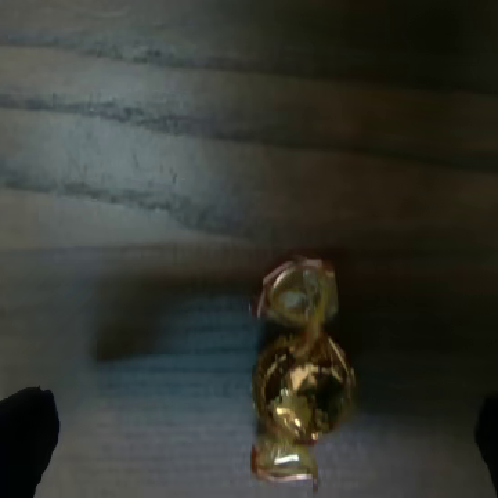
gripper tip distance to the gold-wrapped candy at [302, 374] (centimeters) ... 1
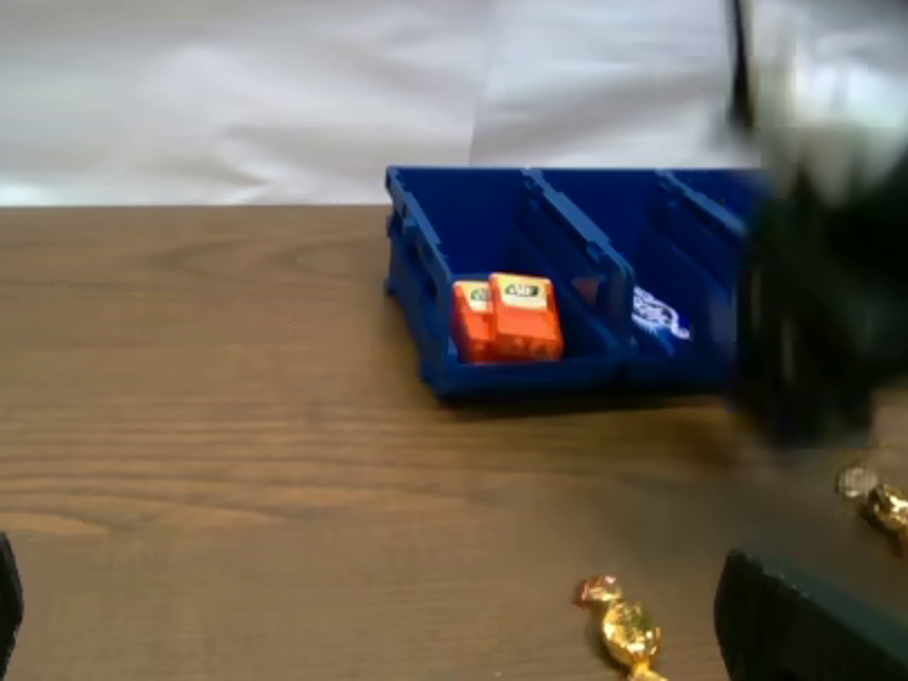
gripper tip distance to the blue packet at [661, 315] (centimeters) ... 41
